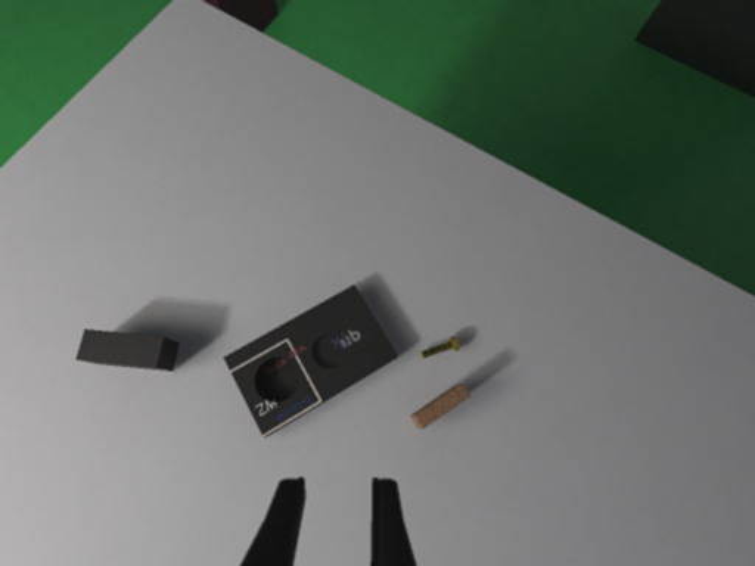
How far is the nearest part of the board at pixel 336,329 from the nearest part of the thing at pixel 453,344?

2.4 cm

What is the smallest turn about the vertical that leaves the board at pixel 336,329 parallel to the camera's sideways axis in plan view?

31°

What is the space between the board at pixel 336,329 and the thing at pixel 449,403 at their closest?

5.3 cm

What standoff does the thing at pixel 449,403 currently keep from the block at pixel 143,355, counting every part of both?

23.4 cm

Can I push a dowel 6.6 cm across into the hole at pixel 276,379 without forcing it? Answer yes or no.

no

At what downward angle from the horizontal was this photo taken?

73°

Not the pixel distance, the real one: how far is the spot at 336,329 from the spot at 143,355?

17.5 cm

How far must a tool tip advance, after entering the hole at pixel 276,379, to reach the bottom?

1.3 cm

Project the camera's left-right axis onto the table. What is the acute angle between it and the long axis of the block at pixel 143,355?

5°

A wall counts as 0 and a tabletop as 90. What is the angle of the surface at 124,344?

90°

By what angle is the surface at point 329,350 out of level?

0°

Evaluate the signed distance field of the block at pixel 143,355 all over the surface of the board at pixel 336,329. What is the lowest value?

5.1 cm

